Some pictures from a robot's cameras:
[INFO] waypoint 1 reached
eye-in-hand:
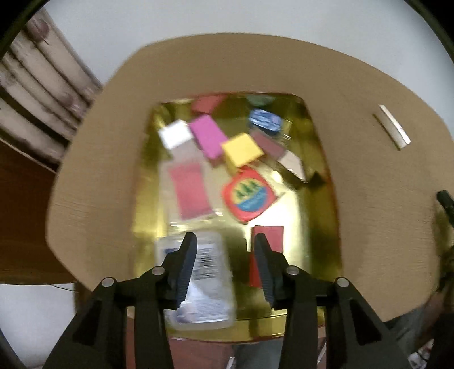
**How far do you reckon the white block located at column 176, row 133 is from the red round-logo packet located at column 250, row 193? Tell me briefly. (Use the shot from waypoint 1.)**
My estimate is 10 cm.

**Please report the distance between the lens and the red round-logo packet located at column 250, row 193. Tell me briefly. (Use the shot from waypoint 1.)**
It's 16 cm away.

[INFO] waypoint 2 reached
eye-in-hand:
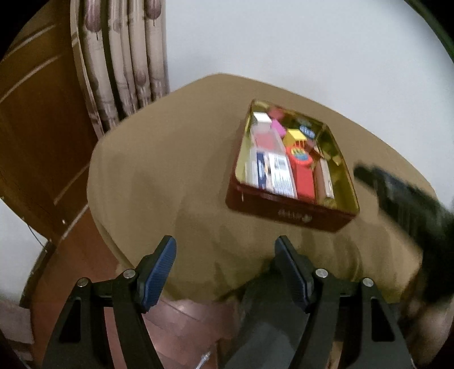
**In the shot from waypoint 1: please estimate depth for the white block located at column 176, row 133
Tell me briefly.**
Approximately 17 cm.

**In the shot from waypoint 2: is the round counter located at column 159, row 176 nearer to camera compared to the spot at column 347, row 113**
Yes.

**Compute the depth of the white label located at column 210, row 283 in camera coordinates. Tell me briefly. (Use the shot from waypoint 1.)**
Its depth is about 12 cm.

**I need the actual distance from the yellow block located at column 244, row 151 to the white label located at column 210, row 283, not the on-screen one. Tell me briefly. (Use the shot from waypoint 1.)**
Best guess: 12 cm.

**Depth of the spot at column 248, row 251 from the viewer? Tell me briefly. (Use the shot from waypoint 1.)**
Close to 16 cm.

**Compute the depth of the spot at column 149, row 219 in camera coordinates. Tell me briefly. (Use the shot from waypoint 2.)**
23 cm, roughly.

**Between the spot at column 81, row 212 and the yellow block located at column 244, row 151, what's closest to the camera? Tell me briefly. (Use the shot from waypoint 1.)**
The yellow block located at column 244, row 151 is nearer the lens.

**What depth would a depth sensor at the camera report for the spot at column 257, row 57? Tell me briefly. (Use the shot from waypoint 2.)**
Approximately 50 cm.

